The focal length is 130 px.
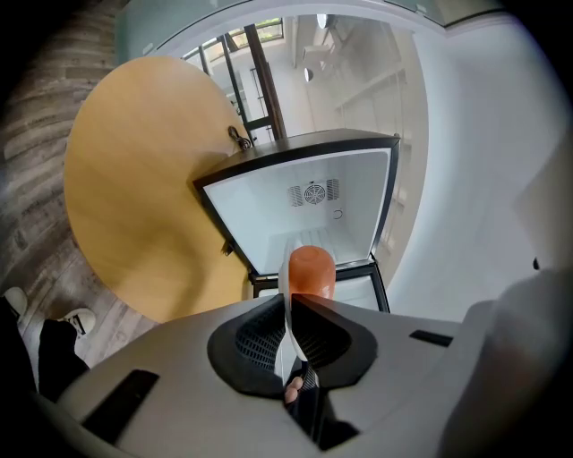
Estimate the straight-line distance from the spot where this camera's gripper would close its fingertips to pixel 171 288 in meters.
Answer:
0.252

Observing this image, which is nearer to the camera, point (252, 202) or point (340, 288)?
point (340, 288)

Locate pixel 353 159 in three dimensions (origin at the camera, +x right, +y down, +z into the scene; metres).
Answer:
(0.209, -0.218, 0.379)

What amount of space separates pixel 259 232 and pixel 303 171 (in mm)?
292

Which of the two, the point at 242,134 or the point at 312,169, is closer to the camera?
the point at 312,169

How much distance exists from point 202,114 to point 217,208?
34.5 centimetres

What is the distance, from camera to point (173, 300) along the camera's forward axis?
0.193 m

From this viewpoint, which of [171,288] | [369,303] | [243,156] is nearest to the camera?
[171,288]

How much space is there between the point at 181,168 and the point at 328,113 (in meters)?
4.517

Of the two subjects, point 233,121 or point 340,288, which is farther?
point 233,121

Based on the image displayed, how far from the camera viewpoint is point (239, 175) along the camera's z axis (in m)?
0.262

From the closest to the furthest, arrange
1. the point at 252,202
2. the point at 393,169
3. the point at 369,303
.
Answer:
1. the point at 393,169
2. the point at 369,303
3. the point at 252,202

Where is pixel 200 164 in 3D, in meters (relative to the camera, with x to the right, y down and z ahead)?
(-0.245, -0.182, 0.326)

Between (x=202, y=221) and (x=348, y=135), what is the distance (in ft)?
1.354

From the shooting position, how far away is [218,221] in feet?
1.115

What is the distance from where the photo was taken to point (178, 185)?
9.78 inches

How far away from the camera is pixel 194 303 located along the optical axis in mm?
241

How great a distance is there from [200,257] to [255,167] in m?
0.245

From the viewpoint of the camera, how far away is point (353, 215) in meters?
0.496

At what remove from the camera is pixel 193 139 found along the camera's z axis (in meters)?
0.294

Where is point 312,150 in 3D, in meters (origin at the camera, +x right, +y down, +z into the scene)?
(0.048, -0.145, 0.232)

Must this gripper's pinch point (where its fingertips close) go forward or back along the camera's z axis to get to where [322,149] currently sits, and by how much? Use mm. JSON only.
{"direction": "forward", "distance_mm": 120}

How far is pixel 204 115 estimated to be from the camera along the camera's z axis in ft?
1.098

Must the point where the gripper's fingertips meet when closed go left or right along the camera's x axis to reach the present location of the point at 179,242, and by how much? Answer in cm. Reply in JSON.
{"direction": "left", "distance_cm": 23.4}

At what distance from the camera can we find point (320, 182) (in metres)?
0.483

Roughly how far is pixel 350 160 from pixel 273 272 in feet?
1.589

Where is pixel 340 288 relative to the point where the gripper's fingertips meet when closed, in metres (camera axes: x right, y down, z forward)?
(0.172, 0.151, 0.306)
